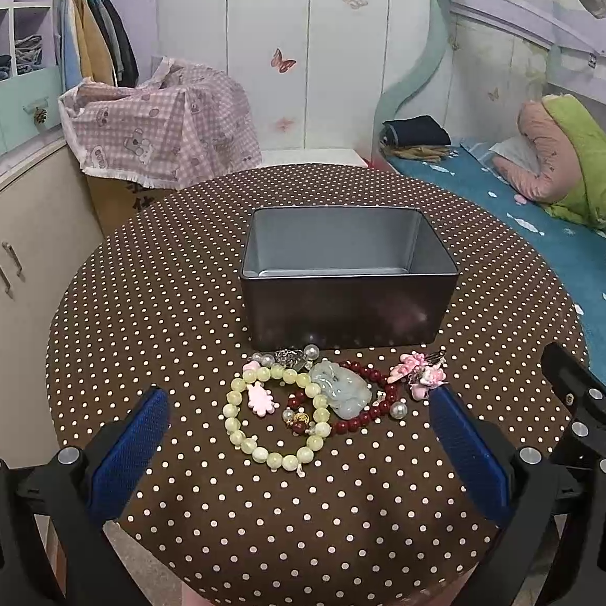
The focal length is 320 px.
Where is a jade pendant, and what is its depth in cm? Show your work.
Pixel: (340, 385)
Opposite edges: (322, 360), (361, 411)
Size in the image = √((361 - 322)² + (411 - 360)²) = 64 px
Actual size ≈ 4.3 cm
Depth = focal length · actual size / size in the image = 320 · 4.3 / 64 = 21.5 cm
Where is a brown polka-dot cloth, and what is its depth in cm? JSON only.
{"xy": [176, 282], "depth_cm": 30.0}
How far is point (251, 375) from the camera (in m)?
0.206
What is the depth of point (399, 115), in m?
1.510
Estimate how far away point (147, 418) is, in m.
0.090
